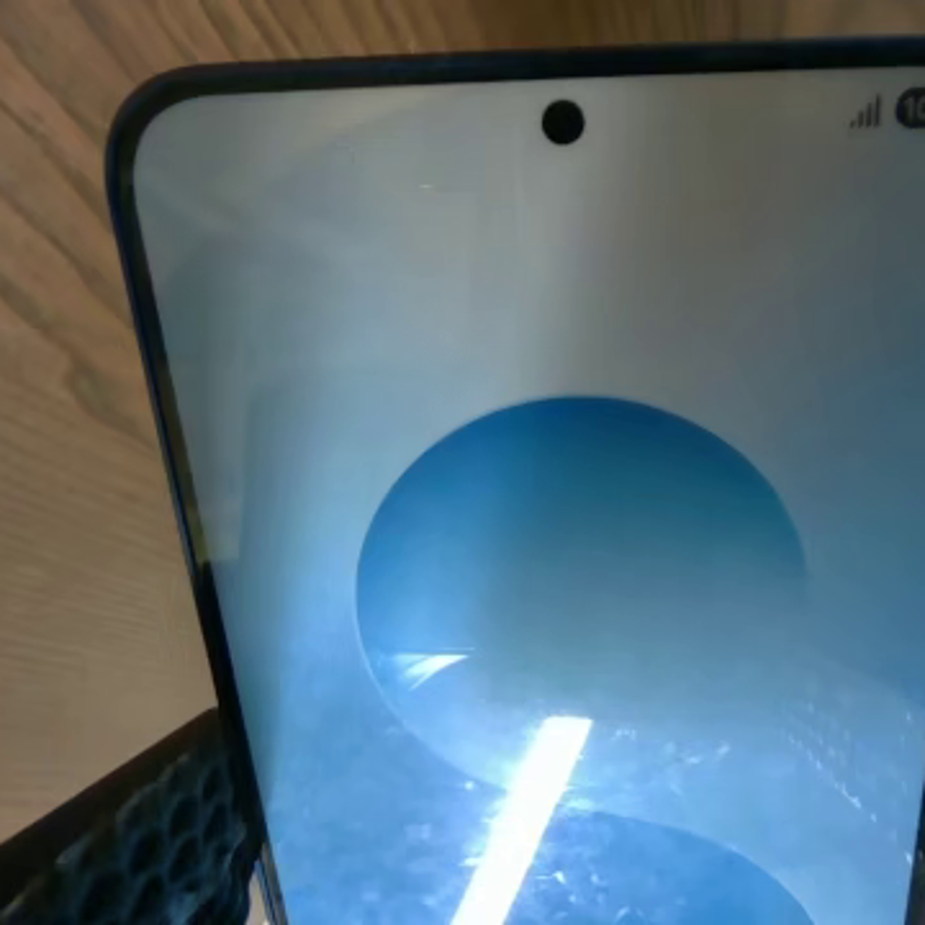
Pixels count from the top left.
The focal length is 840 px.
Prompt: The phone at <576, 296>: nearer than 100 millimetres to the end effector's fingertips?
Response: yes

